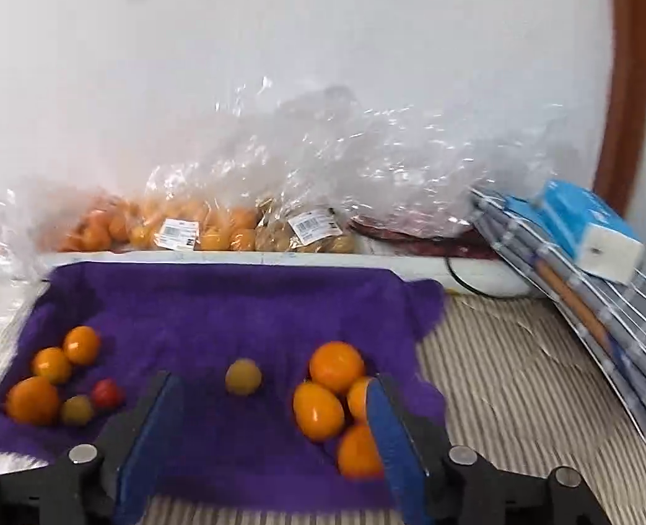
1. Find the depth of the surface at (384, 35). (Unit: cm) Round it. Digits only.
41
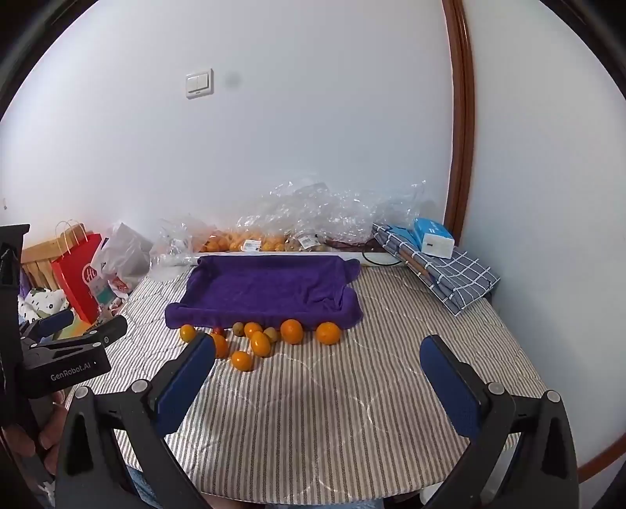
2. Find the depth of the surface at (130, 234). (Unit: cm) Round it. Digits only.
61
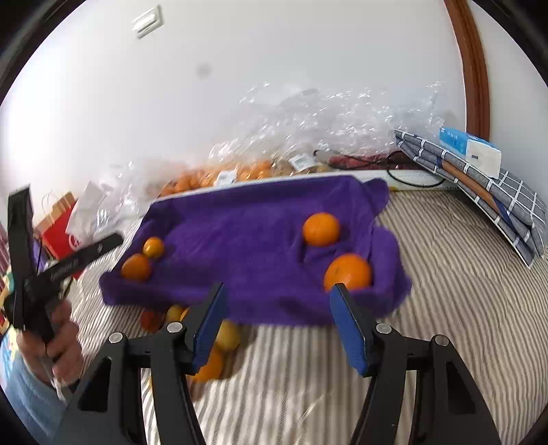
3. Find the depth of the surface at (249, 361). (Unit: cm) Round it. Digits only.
15
